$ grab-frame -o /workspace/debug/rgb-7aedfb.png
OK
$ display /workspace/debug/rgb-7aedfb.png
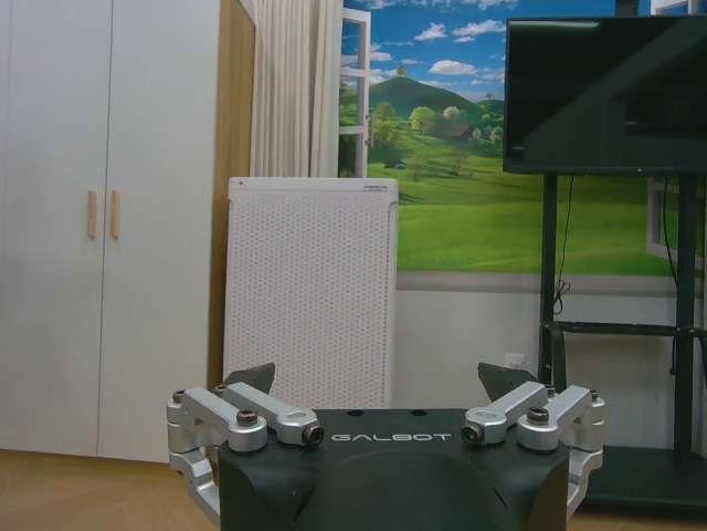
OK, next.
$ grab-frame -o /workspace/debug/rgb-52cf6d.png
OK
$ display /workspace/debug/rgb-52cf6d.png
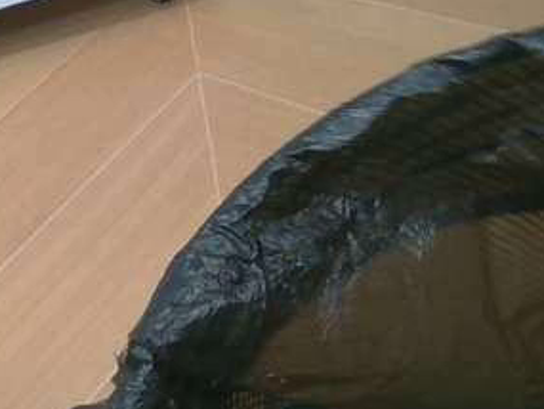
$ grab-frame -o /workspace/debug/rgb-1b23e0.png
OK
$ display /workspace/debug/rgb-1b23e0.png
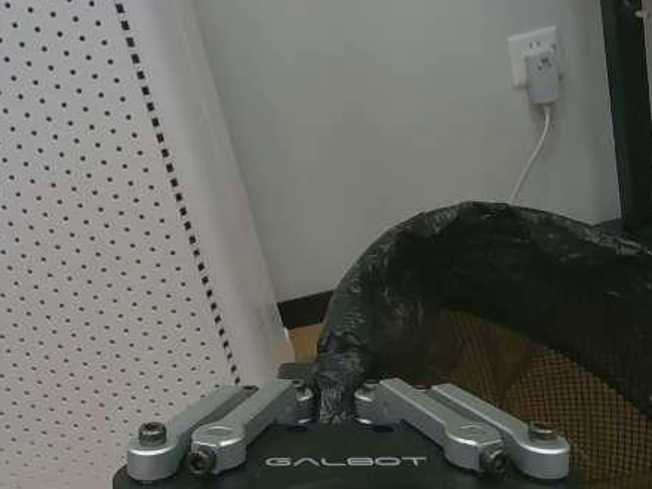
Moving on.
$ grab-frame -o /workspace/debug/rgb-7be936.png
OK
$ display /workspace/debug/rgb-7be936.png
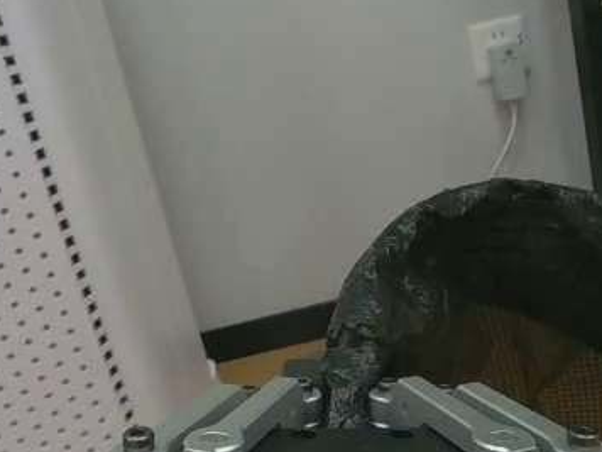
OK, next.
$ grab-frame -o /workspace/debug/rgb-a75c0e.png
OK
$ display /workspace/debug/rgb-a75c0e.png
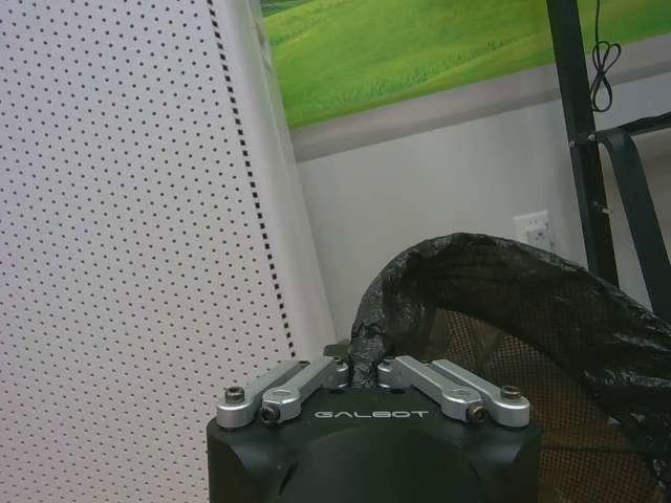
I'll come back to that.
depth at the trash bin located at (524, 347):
1 foot
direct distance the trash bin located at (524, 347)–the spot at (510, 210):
3 feet
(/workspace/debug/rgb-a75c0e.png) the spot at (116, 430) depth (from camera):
2 feet
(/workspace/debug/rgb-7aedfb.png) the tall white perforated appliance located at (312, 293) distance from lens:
5 feet
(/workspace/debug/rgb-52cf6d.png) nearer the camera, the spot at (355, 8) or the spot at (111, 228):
the spot at (111, 228)
